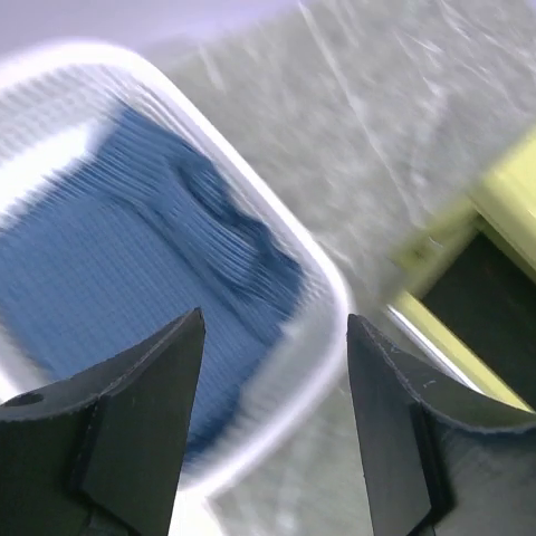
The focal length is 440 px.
which way does the white basket at 44,99 need to move to get to the cloth at 139,240? left or right?
(a) right
(b) left

a

If the cloth at 139,240 were slid to the white basket at 44,99, which way would it move in the image, down or up?
(a) down
(b) up

b

Moving the gripper 120 mm ahead, are its fingertips carried past the white basket at 44,99?
(a) Yes
(b) No

b

